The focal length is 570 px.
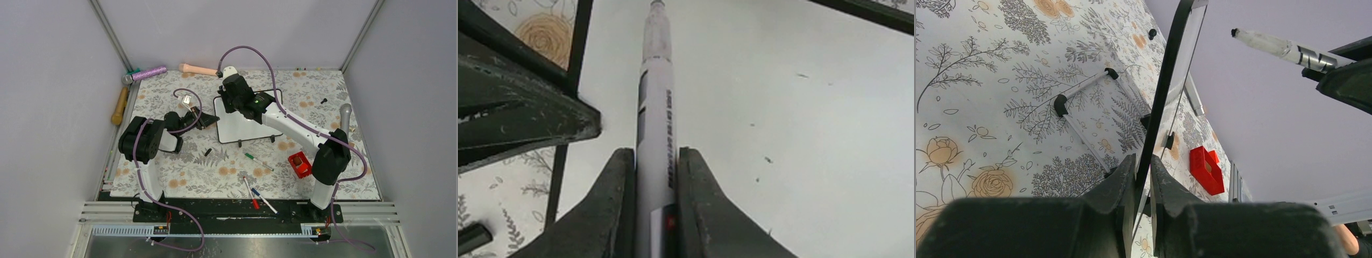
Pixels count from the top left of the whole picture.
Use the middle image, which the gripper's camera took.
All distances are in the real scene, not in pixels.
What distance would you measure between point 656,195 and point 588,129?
0.425 ft

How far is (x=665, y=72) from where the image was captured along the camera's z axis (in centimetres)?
15.5

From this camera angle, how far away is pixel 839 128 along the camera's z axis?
0.223m

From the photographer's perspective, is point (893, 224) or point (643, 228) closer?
point (643, 228)

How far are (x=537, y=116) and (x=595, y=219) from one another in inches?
6.00

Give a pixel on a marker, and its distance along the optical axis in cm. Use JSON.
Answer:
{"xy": [654, 86], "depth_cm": 15.0}

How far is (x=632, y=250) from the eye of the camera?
10.7cm

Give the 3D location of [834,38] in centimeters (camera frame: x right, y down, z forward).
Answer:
(5.1, -3.1, 19.7)

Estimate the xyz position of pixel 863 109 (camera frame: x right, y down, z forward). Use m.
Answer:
(0.066, -0.007, 0.215)

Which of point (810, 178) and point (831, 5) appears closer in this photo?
point (831, 5)

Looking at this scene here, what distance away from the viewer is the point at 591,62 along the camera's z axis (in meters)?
0.225

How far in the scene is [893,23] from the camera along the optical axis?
192mm

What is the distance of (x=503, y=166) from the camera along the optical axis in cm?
35.7

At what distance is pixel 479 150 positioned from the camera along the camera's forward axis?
9.55 inches

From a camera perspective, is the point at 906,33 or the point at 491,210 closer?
the point at 906,33

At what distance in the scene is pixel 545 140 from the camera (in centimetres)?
24.6

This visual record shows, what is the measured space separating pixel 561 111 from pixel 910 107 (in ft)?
0.450

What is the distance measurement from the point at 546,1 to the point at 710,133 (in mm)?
180
